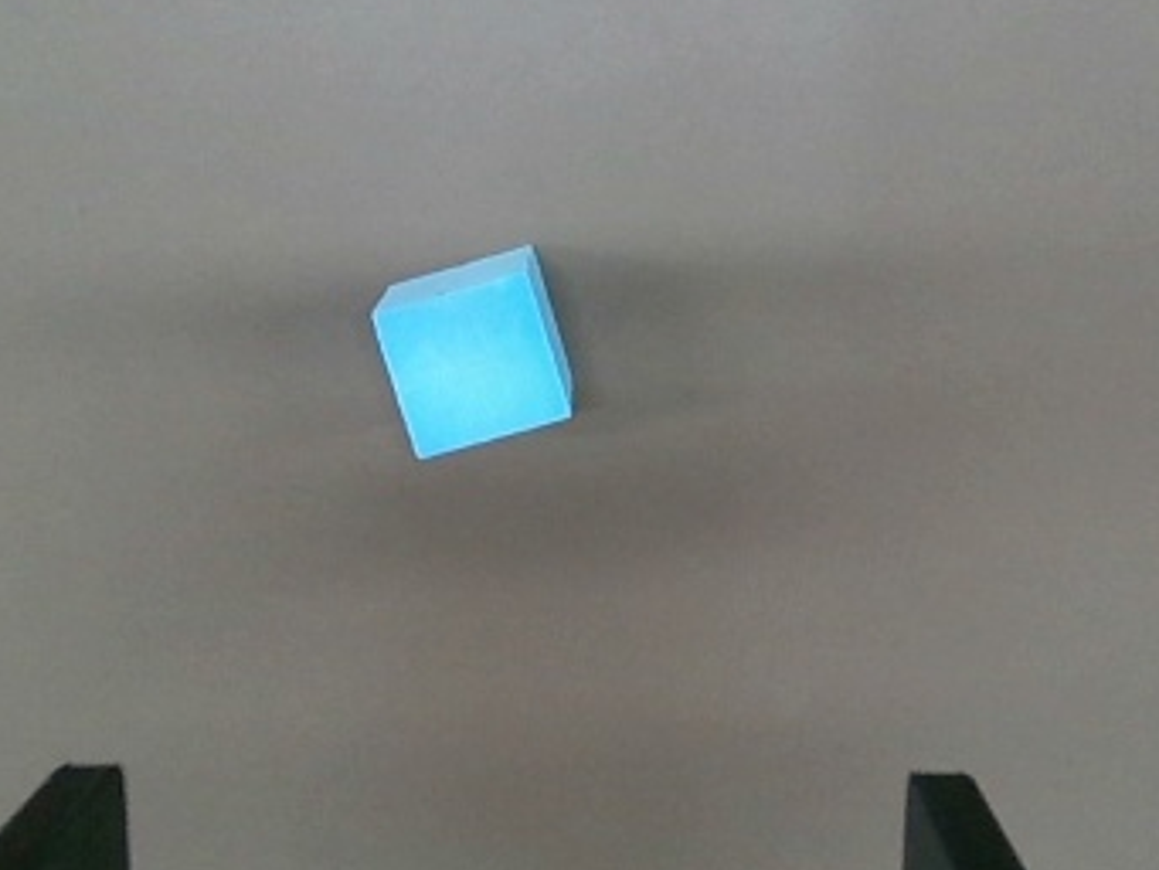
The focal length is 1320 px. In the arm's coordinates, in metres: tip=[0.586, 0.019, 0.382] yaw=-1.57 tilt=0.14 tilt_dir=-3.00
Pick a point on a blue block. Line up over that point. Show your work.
Blue block: pixel (470, 338)
Spot straight below the gripper: (561, 239)
Error right in the picture ≈ -0.034 m
Error up in the picture ≈ -0.025 m
Picture right, in the arm's axes = (cos(yaw), sin(yaw)) = (cos(-1.57), sin(-1.57)) = (0.001, -1.000)
Picture up, in the arm's axes = (-sin(yaw), cos(yaw)) = (1.000, 0.001)
Move = error right × picture right + error up × picture up = -0.034 × (0.001, -1.000) + (-0.025) × (1.000, 0.001) = (-0.025, 0.034) m
New position = tip + move = (0.586, 0.019) + (-0.025, 0.034) = (0.561, 0.053) m
Length of the move = √((-0.025)² + 0.034²) = 0.042 m
Lined up to begin with (within 0.02 m)? 0.042 ≥ 0.02, so no
